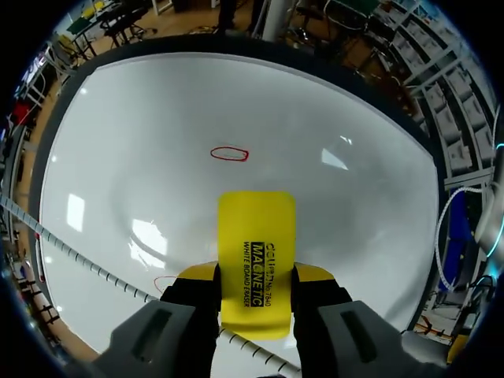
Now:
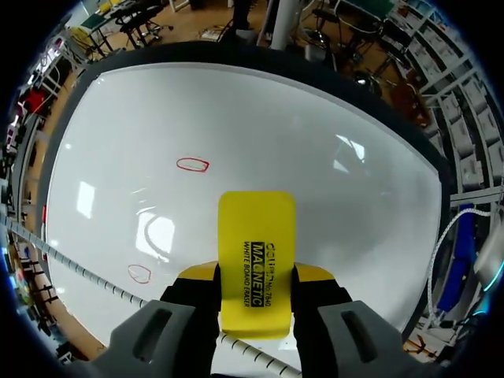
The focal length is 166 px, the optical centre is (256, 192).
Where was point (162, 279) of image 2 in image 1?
hidden
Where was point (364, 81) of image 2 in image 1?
hidden
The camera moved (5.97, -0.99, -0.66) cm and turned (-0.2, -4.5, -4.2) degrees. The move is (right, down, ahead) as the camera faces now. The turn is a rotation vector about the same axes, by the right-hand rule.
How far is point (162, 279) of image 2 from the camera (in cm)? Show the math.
In image 1: hidden, so can't triangulate
Depth: about 15.2 cm
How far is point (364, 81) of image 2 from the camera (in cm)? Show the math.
In image 1: hidden, so can't triangulate
Depth: about 111.1 cm
